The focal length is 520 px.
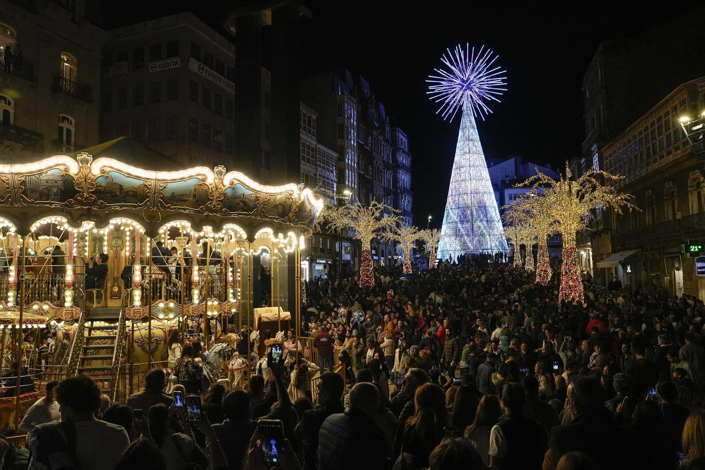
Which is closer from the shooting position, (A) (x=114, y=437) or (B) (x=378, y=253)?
(A) (x=114, y=437)

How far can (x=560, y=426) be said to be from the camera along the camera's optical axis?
12.8ft

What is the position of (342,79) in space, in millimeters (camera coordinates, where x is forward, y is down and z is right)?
(60656, -17936, -1210)

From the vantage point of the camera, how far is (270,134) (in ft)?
62.3

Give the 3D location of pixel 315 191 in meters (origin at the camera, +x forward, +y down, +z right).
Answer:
(20.52, -1.72, -1.44)

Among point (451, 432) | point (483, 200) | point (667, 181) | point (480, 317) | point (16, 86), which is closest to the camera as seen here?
point (451, 432)

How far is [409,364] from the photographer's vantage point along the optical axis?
8961mm

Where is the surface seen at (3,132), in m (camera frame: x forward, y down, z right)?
(22.66, -4.45, -15.07)

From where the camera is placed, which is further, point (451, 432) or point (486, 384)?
point (486, 384)

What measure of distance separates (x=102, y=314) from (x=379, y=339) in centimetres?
745

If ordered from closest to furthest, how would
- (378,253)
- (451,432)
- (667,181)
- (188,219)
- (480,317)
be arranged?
(451,432) → (188,219) → (480,317) → (667,181) → (378,253)

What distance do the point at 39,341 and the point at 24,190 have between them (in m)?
6.43

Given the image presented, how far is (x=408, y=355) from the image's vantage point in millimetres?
9312

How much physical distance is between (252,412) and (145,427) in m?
2.88

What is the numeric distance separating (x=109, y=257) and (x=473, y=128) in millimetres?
42307

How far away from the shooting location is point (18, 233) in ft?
34.7

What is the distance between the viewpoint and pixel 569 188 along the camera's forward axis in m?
23.8

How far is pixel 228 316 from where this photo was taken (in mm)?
16969

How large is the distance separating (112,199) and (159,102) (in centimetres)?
2640

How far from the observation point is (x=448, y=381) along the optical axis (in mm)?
11727

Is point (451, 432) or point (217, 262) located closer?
point (451, 432)

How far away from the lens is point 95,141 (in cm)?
2812

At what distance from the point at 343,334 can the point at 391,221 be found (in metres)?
21.5
